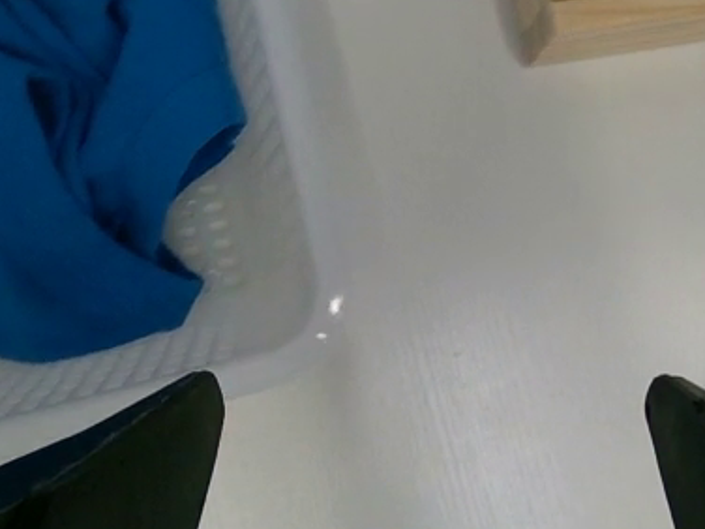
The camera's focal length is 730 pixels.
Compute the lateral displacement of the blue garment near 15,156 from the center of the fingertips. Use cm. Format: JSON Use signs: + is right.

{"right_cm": -17.9}

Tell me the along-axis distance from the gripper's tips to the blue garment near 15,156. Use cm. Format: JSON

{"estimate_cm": 15.5}

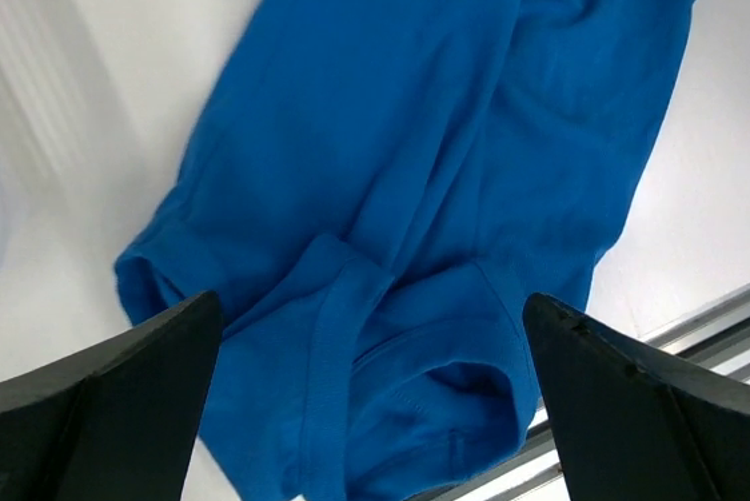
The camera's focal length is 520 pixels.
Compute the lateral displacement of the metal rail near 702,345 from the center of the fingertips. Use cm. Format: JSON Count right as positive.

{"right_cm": 20.7}

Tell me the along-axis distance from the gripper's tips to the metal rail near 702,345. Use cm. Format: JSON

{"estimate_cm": 8.4}

